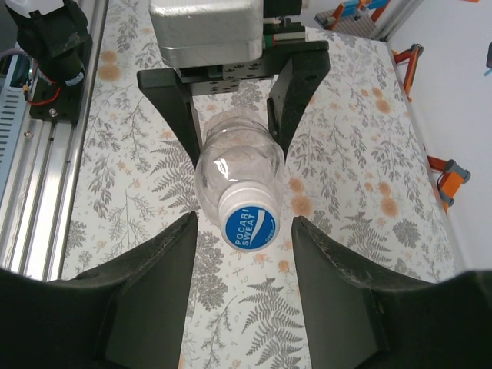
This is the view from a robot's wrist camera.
range to the blue cap located at (247, 224) from gripper tips = 0.6 cm
